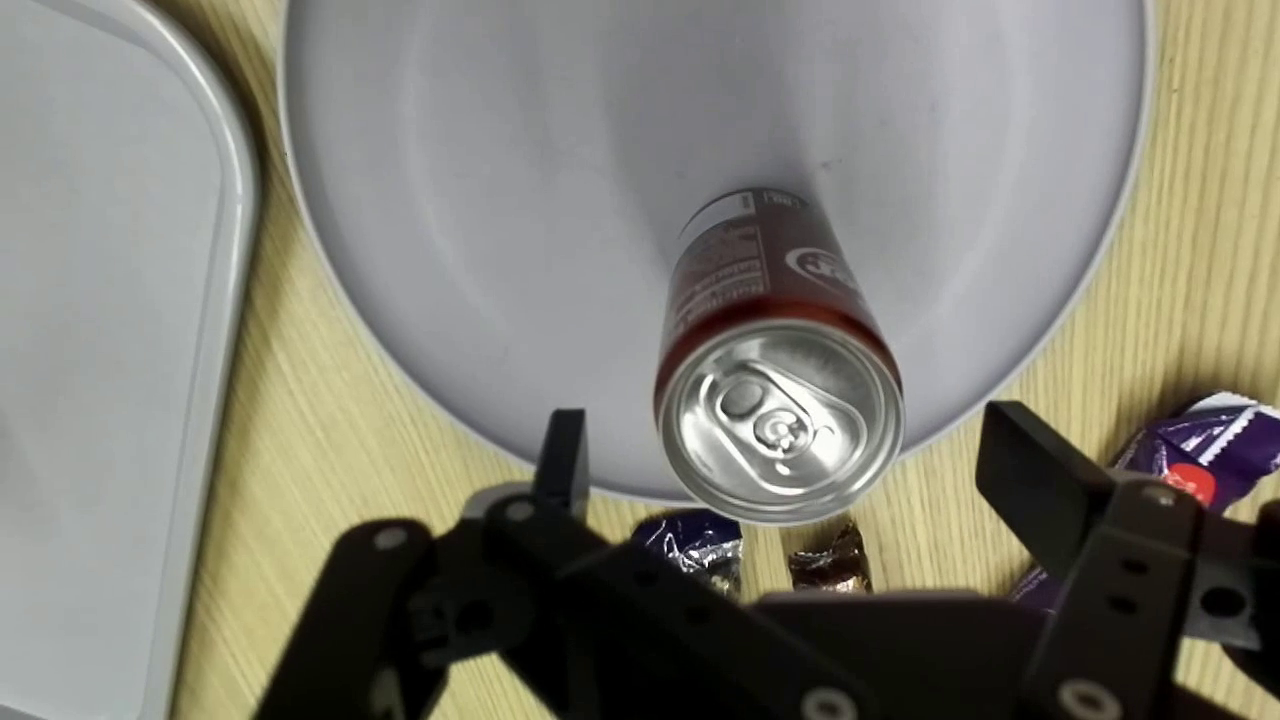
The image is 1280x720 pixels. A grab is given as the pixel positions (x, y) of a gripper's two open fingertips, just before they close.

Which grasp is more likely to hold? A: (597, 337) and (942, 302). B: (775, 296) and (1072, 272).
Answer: A

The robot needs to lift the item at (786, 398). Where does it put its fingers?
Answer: [[625, 383], [924, 338]]

